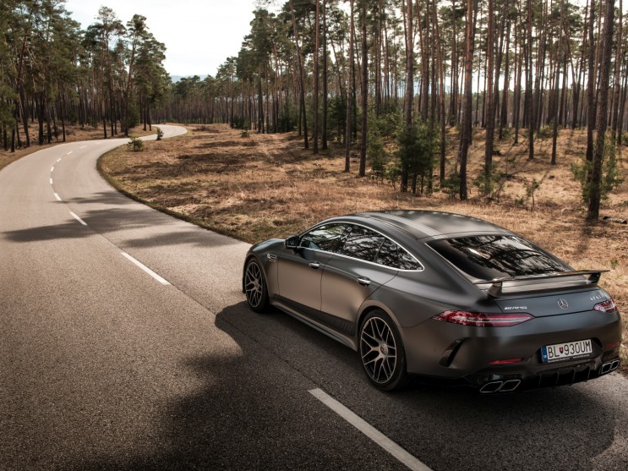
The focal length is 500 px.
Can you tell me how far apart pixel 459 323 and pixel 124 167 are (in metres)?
31.9

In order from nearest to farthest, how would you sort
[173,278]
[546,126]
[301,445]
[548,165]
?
[301,445] → [173,278] → [548,165] → [546,126]

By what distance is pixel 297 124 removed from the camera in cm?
5535

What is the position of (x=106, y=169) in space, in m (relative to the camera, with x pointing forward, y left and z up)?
(30.23, 13.08, 4.14)

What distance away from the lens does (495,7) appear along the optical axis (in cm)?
4317

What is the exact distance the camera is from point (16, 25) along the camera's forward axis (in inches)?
1572

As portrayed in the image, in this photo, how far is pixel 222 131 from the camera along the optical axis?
3041 inches

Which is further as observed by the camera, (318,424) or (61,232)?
(61,232)

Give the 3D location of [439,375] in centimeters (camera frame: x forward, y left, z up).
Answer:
(411, -102, -114)

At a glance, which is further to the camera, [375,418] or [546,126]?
[546,126]

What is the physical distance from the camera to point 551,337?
13.2ft

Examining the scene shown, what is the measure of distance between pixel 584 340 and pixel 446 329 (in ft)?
3.74

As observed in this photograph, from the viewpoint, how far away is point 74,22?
57.6 metres

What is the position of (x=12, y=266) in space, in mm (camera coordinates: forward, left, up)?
(8921, 5716, -591)

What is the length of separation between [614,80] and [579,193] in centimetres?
2310

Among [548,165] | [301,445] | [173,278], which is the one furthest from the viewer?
[548,165]

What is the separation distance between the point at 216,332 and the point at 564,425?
3.70 metres

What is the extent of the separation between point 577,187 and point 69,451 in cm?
2834

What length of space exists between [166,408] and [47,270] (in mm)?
5914

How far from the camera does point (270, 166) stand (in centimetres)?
3353

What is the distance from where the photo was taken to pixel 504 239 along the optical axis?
5025 millimetres

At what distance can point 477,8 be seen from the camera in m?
38.8

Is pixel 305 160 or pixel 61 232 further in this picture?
pixel 305 160
